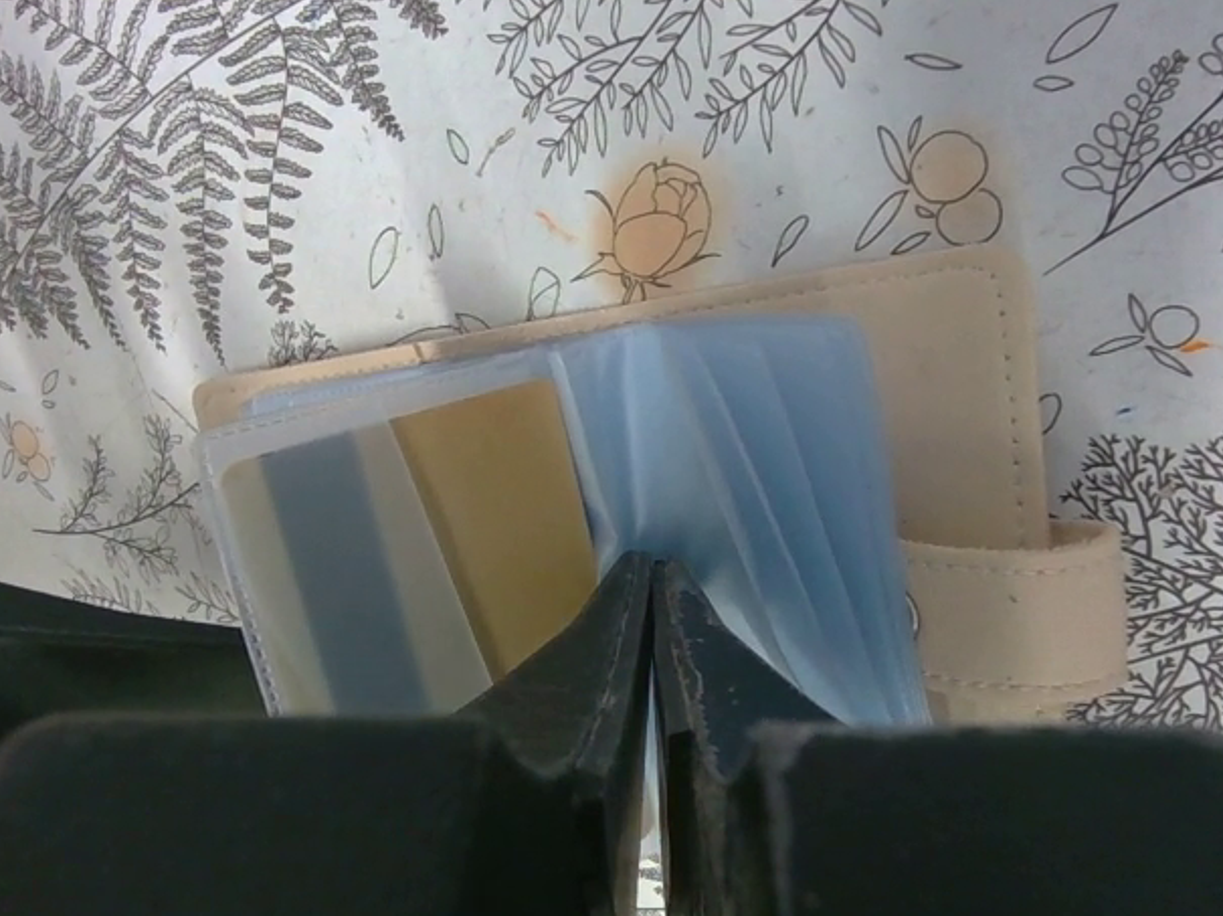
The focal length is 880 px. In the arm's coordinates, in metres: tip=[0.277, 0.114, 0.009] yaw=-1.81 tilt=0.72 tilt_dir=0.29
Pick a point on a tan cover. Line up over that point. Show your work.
Tan cover: pixel (1013, 585)
Going straight down, the gripper lands at: (665, 563)
Error right in the image ≈ 0.058 m
Error up in the image ≈ 0.011 m (measured in the arm's xy plane; from this camera angle, the point appears below the landing spot)
Image right, in the arm's axes = (cos(yaw), sin(yaw)) = (cos(-1.81), sin(-1.81)) = (-0.237, -0.972)
Image up, in the arm's axes = (-sin(yaw), cos(yaw)) = (0.972, -0.237)
Move = error right × image right + error up × image up = 0.058 × (-0.237, -0.972) + 0.011 × (0.972, -0.237) = (-0.003, -0.059) m
New position = tip + move = (0.277, 0.114) + (-0.003, -0.059) = (0.274, 0.055) m
Length of the move = √((-0.003)² + (-0.059)²) = 0.059 m
Lined up already (within 0.02 m)? 0.059 ≥ 0.02, so no
